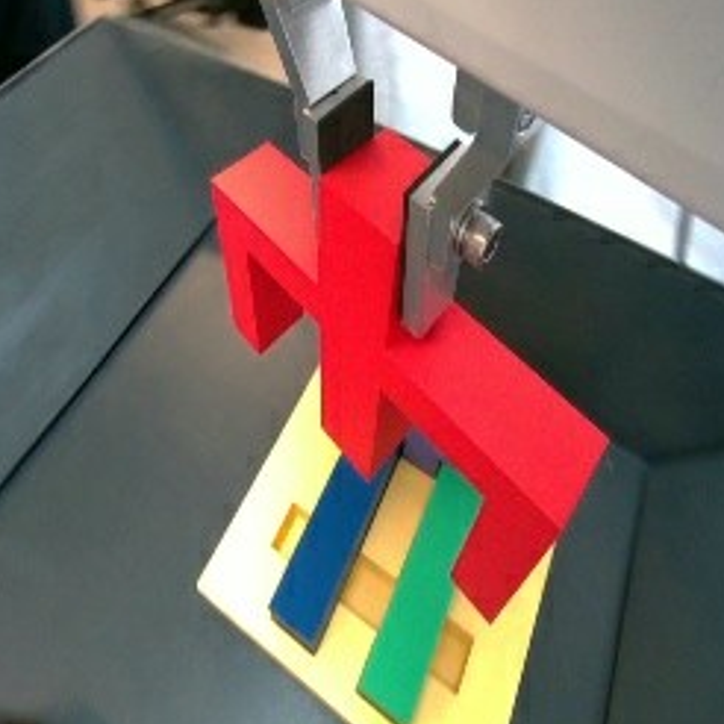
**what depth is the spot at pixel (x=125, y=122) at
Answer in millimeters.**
520

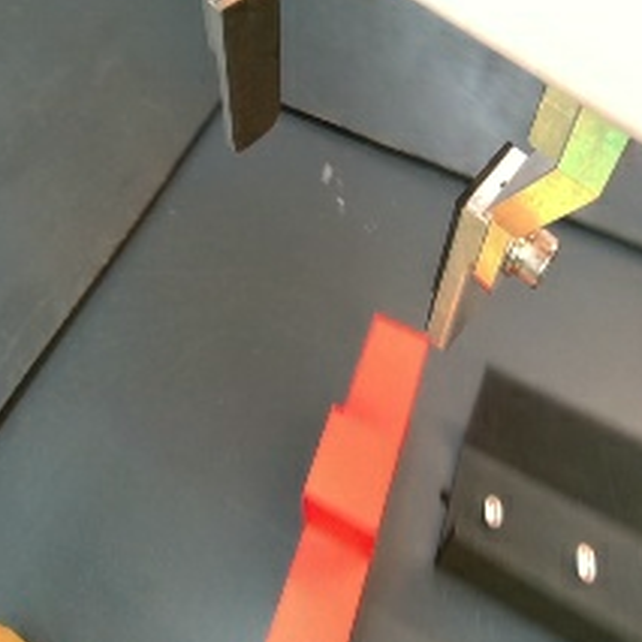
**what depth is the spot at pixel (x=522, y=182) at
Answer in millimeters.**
109

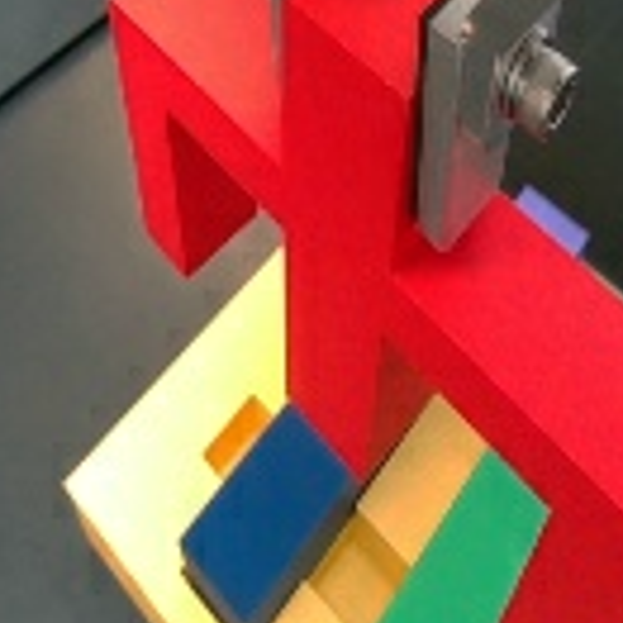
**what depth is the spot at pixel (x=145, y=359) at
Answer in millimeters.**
417

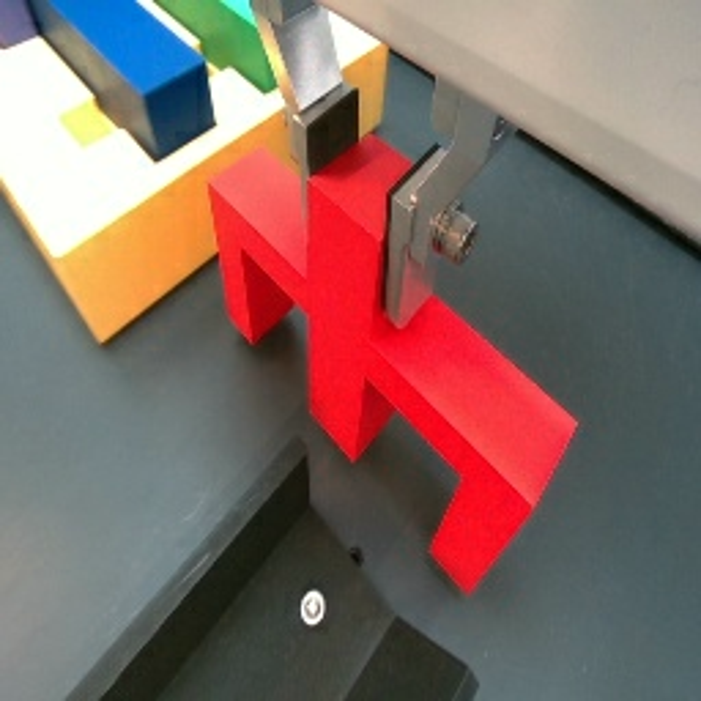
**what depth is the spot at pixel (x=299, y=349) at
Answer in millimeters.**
237

